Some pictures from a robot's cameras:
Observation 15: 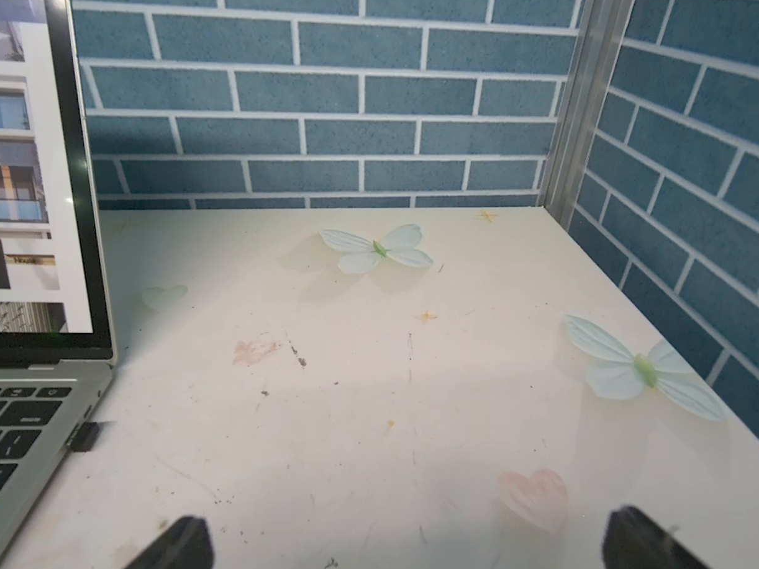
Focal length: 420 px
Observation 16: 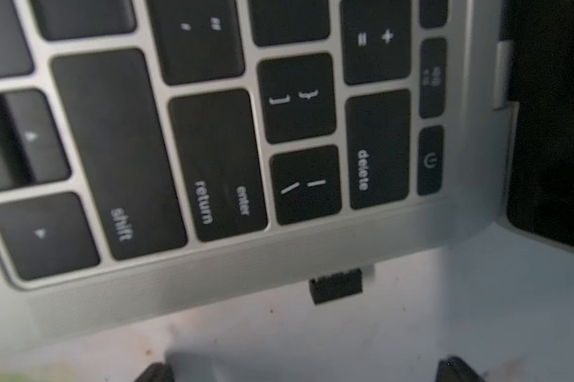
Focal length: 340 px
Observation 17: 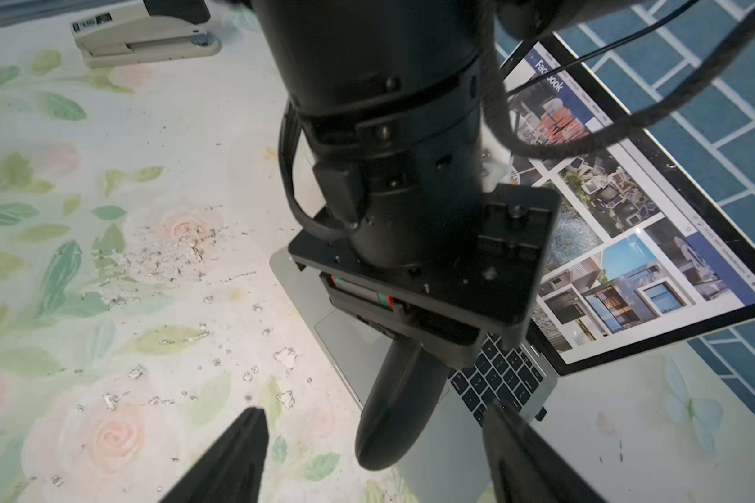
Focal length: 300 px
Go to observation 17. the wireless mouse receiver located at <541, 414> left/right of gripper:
right
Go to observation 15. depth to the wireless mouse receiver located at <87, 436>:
22.2 cm
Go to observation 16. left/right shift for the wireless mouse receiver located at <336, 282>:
right by 1.1 cm
